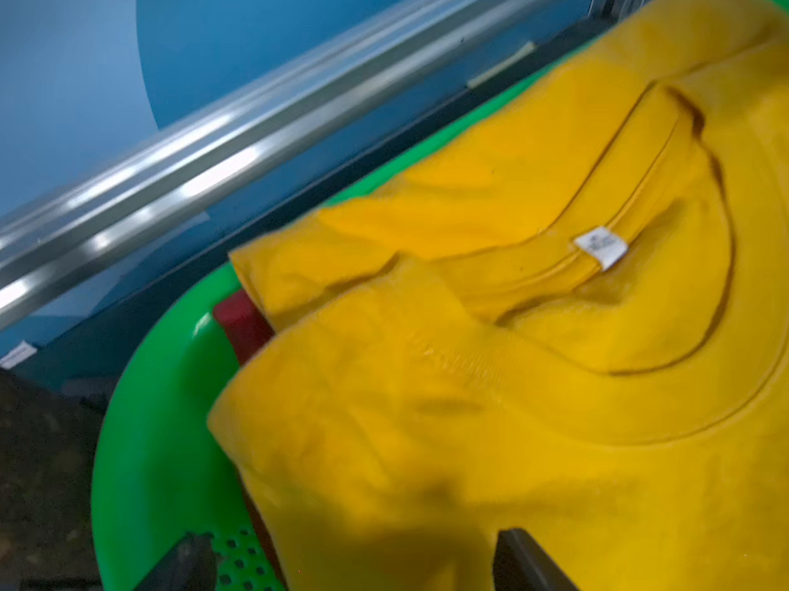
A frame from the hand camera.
1. In gripper-forward terms, how far away is the green basket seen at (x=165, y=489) from the tips? Tell me briefly.
I'd say 3 cm.
2. lateral delta fingertips to the green basket
Tell me briefly.
For the green basket: 6 cm to the left.
